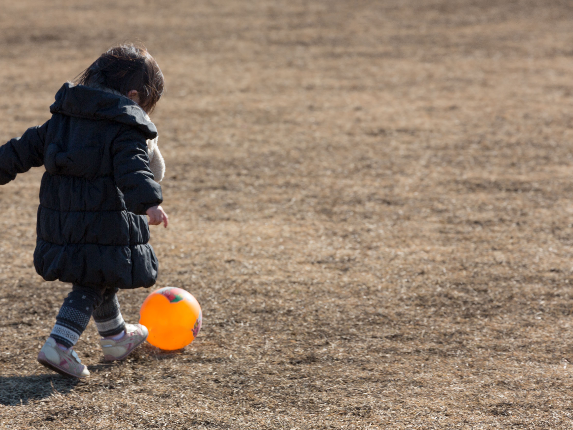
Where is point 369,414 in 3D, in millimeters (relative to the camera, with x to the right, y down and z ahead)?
(360, 868, 6120)

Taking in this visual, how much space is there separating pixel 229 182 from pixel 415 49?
9.18m

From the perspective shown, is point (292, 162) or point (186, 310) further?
point (292, 162)

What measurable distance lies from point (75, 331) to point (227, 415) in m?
0.85

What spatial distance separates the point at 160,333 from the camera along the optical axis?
7.15 metres

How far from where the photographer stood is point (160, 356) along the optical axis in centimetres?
719

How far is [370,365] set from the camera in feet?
23.1

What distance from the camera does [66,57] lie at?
65.7 ft

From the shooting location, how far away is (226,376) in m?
6.76

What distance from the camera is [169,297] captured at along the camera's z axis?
7397mm

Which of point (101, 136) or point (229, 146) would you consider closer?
point (101, 136)

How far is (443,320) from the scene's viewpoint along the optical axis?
26.5ft

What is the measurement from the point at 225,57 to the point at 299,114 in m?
4.36

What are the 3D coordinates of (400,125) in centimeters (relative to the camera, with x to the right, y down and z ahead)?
(127, -99, 1563)

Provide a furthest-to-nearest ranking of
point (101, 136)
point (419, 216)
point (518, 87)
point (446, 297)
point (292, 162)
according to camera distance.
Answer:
point (518, 87) > point (292, 162) > point (419, 216) > point (446, 297) > point (101, 136)

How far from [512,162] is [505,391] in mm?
7205

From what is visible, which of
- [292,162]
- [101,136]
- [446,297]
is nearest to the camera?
[101,136]

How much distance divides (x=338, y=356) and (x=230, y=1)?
61.8 feet

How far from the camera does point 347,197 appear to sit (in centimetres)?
1213

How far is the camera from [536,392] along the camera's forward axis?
21.4 feet

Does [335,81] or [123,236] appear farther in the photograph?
[335,81]

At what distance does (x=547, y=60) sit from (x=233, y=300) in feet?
41.3

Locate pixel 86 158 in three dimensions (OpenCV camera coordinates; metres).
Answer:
(-0.88, -0.25, 6.18)
